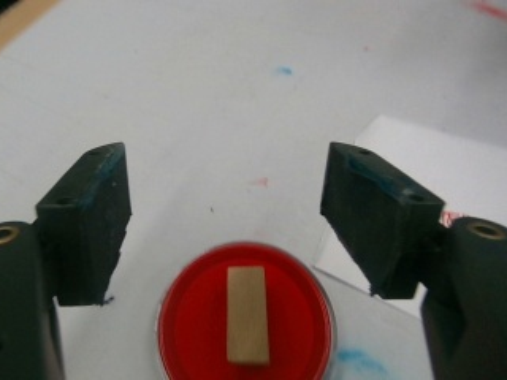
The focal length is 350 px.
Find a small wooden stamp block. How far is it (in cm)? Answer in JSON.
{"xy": [247, 314], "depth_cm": 13.1}
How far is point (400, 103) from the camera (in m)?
0.214
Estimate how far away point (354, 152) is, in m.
0.101
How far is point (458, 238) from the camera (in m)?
0.072
